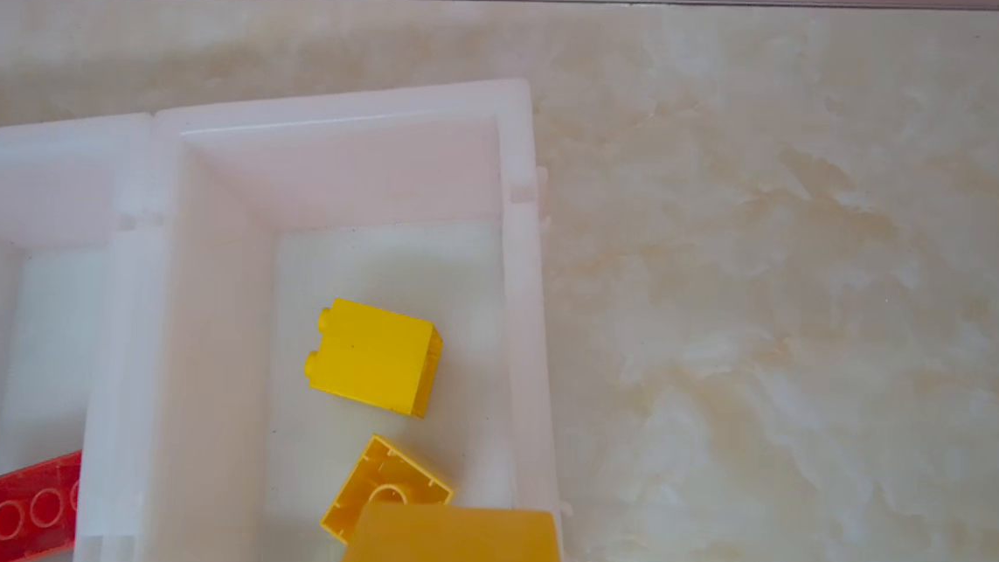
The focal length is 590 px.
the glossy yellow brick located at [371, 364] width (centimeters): 4.2
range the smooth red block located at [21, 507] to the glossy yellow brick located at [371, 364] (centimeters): 14.0
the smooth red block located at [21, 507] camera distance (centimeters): 21.7
